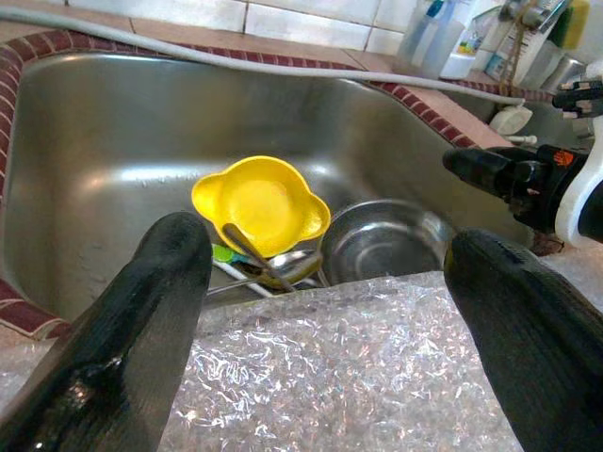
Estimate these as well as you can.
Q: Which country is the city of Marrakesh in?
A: Marrakesh is in Morocco.
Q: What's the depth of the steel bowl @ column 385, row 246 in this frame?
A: ~43.5 centimetres
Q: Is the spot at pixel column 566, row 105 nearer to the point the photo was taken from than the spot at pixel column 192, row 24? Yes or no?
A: Yes
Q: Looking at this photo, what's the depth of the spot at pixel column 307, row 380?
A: ~12.9 centimetres
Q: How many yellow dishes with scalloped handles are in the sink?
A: Just one
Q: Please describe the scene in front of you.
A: I'm looking into a metal kitchen sink that holds a yellow dish, a round metal vessel and some utensils. Clear bubble wrap covers the area in front of the sink, and my dark gripper fingers reach in from both sides. Behind the sink are white wall tiles, a pale hose and some bottles.
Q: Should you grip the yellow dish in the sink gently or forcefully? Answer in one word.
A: Gently
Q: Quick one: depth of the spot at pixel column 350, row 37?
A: ~53.0 centimetres
